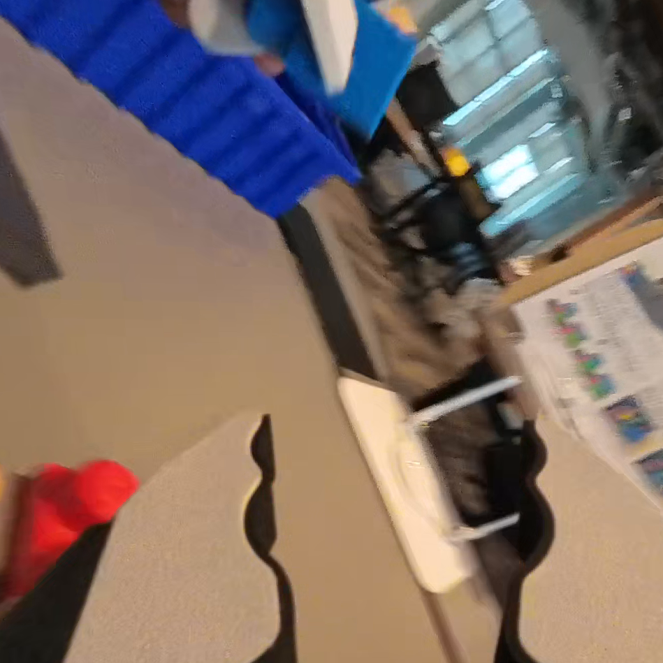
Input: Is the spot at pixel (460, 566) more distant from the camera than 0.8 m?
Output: no
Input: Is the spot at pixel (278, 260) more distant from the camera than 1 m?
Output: no
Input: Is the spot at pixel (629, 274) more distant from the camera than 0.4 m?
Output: yes
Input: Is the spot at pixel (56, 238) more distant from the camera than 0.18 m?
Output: yes
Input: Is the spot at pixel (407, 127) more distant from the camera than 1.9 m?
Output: yes
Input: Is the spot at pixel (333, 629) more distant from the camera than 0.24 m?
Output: yes
